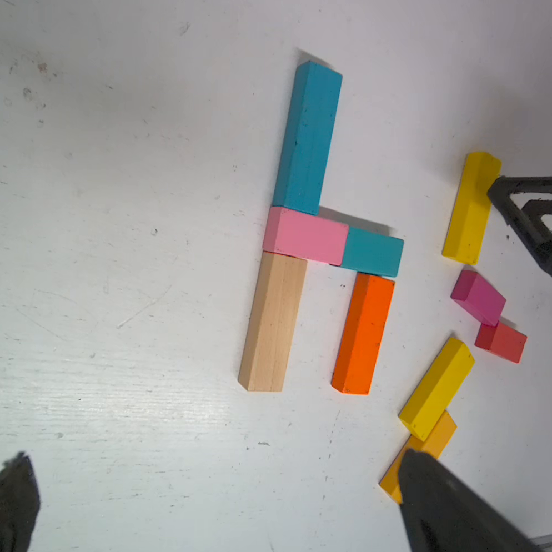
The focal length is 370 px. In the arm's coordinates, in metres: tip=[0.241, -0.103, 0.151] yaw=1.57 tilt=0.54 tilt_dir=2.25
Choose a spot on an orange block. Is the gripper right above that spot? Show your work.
Orange block: at (372, 292)
Where the gripper would land: (123, 319)
Gap right in the image ≈ 0.189 m
Gap up in the image ≈ -0.001 m
Image right, in the arm's axes = (cos(yaw), sin(yaw)) = (cos(1.57), sin(1.57)) = (0.001, 1.000)
Image up, in the arm's axes = (-sin(yaw), cos(yaw)) = (-1.000, 0.001)
Move = gap right × image right + gap up × image up = 0.189 × (0.001, 1.000) + (-0.001) × (-1.000, 0.001) = (0.001, 0.189) m
Target = tip + move = (0.241, -0.103) + (0.001, 0.189) = (0.242, 0.086) m
Distance to move = √(0.001² + 0.189²) = 0.189 m
Lined up (within 0.02 m)? 0.189 ≥ 0.02, so no
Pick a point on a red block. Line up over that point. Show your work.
Red block: at (498, 339)
Where the gripper would land: (123, 319)
Gap right in the image ≈ 0.361 m
Gap up in the image ≈ -0.062 m
Image right, in the arm's axes = (cos(yaw), sin(yaw)) = (cos(1.57), sin(1.57)) = (0.001, 1.000)
Image up, in the arm's axes = (-sin(yaw), cos(yaw)) = (-1.000, 0.001)
Move = gap right × image right + gap up × image up = 0.361 × (0.001, 1.000) + (-0.062) × (-1.000, 0.001) = (0.062, 0.361) m
Target = tip + move = (0.241, -0.103) + (0.062, 0.361) = (0.303, 0.258) m
Distance to move = √(0.062² + 0.361²) = 0.366 m
Lined up already (within 0.02 m)? 0.366 ≥ 0.02, so no
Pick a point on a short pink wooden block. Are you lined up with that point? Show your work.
Short pink wooden block: at (305, 236)
Where the gripper would land: (123, 319)
Gap right in the image ≈ 0.122 m
Gap up in the image ≈ 0.043 m
Image right, in the arm's axes = (cos(yaw), sin(yaw)) = (cos(1.57), sin(1.57)) = (0.001, 1.000)
Image up, in the arm's axes = (-sin(yaw), cos(yaw)) = (-1.000, 0.001)
Move = gap right × image right + gap up × image up = 0.122 × (0.001, 1.000) + 0.043 × (-1.000, 0.001) = (-0.043, 0.122) m
Target = tip + move = (0.241, -0.103) + (-0.043, 0.122) = (0.198, 0.019) m
Distance to move = √((-0.043)² + 0.122²) = 0.129 m
Lined up (within 0.02 m)? 0.129 ≥ 0.02, so no
